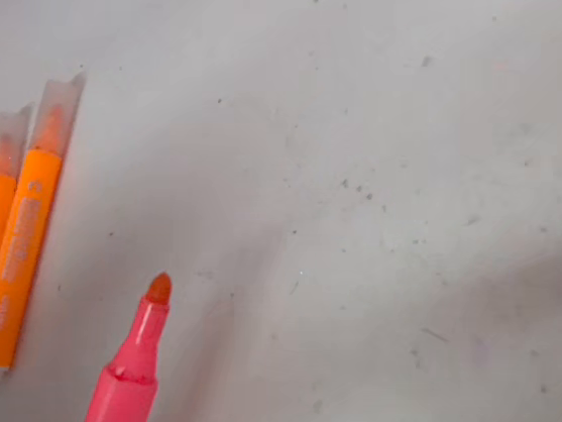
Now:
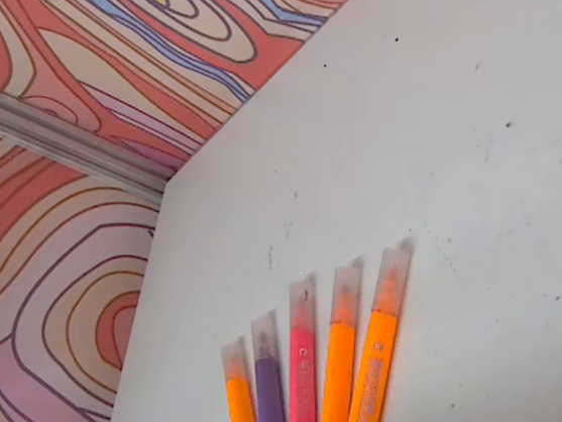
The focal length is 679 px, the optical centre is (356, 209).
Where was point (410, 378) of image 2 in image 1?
[69, 218]
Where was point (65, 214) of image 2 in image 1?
out of view
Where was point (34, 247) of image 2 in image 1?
out of view
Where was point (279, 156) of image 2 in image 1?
out of view
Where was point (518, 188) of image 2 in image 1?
[189, 1]
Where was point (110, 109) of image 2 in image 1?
out of view
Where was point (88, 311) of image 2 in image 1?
out of view
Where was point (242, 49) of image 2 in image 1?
out of view
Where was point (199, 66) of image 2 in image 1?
out of view
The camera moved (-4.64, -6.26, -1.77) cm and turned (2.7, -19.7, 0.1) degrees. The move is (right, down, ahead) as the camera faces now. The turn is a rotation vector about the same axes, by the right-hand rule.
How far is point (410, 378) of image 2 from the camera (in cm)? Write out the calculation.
Match in image 1: (69, 218)
Lens distortion: small, but non-square pixels can throw off triangulation
Estimated depth ≈ 35.0 cm
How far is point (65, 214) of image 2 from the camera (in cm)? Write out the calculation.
Match in image 1: out of view, so can't triangulate
Estimated depth ≈ 82.0 cm
